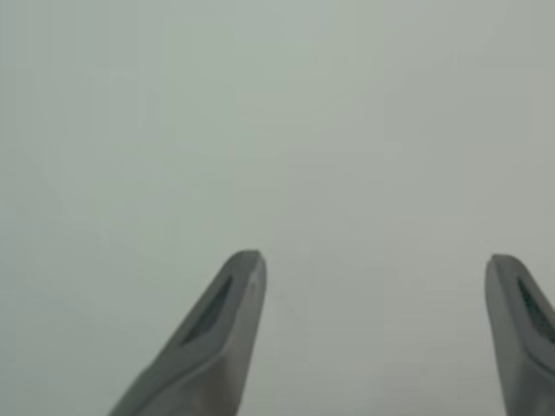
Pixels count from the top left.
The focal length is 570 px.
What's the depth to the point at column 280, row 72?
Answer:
About 0.496m
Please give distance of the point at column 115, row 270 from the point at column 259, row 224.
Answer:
About 0.159m
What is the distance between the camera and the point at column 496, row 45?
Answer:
About 0.446m
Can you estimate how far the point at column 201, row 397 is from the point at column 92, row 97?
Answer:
About 0.501m
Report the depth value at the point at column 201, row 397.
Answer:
About 0.081m
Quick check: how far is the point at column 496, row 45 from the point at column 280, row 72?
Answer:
About 0.184m
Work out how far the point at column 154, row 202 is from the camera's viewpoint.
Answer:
About 0.562m
